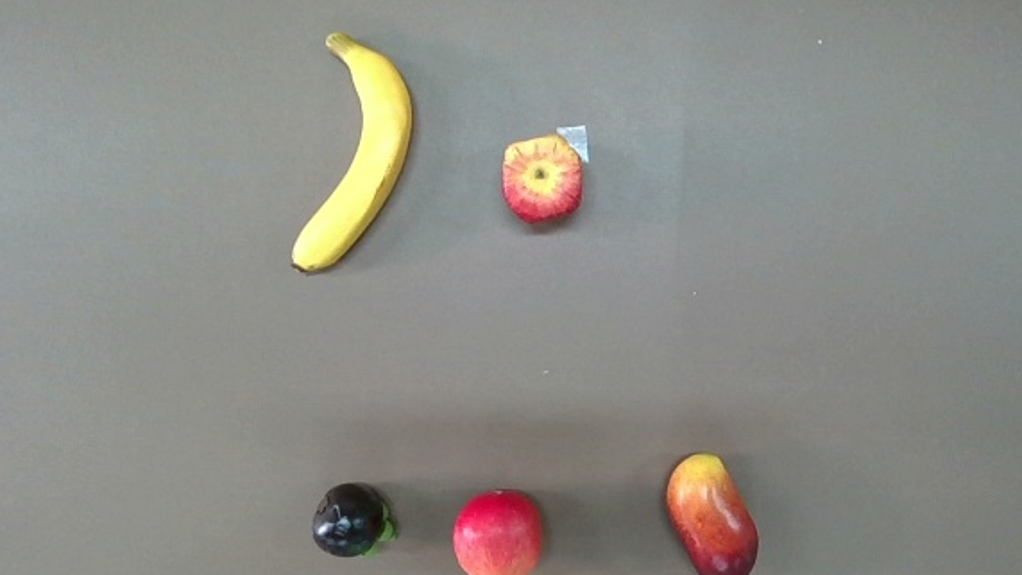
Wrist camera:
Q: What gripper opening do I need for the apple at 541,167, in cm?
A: 6.0
